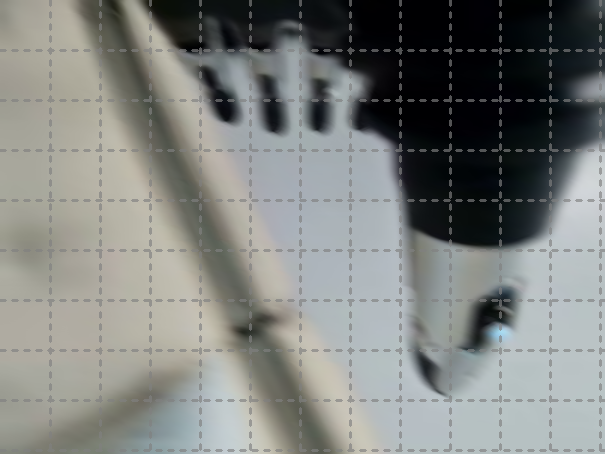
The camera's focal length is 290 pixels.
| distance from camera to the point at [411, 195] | 77 millimetres |
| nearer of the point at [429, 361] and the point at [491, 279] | the point at [491, 279] |
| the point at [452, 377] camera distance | 110 millimetres |
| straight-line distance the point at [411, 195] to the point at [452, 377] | 75 millimetres |
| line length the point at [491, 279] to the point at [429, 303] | 20 millimetres |
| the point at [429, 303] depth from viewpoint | 94 millimetres |
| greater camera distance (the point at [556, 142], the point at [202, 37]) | the point at [202, 37] |
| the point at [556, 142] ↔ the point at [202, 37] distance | 121 millimetres |
